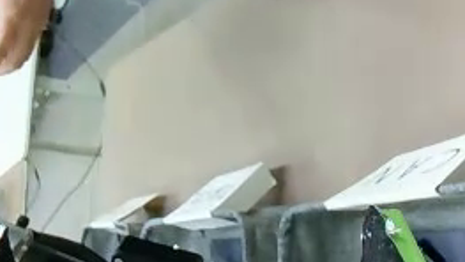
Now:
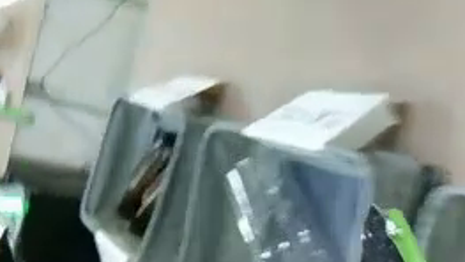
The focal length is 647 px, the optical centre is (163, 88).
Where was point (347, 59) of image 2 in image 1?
[240, 144]
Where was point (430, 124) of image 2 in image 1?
[303, 175]
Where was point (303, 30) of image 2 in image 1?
[208, 131]
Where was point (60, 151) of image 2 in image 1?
out of view
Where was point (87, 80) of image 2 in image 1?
hidden
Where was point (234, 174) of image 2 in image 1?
hidden
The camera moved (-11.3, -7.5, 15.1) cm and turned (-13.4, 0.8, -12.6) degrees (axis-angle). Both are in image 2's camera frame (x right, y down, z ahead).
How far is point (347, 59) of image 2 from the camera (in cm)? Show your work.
Same point in image 1: (240, 144)
Lens distortion: too large to triangulate
Depth by eye ≈ 71.6 cm
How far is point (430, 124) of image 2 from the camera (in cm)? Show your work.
Same point in image 1: (303, 175)
Lens distortion: too large to triangulate
Depth by eye ≈ 58.8 cm
